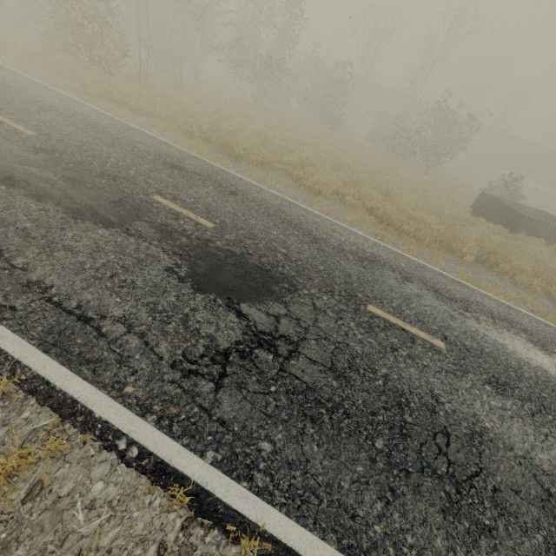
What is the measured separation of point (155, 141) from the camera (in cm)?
894

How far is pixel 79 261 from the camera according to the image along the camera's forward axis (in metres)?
4.01

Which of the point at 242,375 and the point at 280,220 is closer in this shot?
the point at 242,375

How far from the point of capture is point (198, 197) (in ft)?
21.7

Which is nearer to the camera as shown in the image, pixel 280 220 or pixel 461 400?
pixel 461 400

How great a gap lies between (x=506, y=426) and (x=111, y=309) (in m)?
5.71

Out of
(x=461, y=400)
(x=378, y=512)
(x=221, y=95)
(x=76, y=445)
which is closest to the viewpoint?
(x=76, y=445)

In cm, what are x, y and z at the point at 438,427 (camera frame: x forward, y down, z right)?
(365, 197, 211)

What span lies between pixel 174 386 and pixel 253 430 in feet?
3.26

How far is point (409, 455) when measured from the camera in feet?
10.7

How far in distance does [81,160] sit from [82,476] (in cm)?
642

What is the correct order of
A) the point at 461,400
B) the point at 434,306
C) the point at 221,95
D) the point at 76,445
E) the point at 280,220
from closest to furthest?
1. the point at 76,445
2. the point at 461,400
3. the point at 434,306
4. the point at 280,220
5. the point at 221,95

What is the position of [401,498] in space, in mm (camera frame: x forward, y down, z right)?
(2896, 2295, 1290)

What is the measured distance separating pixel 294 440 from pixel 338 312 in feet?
7.69

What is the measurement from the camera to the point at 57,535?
84.1 inches

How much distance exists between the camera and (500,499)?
3.18 m

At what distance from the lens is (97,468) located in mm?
2473

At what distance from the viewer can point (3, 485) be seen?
2242mm

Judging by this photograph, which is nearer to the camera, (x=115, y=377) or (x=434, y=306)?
(x=115, y=377)

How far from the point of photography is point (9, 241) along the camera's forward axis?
3.93m

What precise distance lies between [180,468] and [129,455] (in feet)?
1.59

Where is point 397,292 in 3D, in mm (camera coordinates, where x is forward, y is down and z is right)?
(6023, 311, 2588)

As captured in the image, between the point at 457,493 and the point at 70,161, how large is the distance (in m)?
8.72
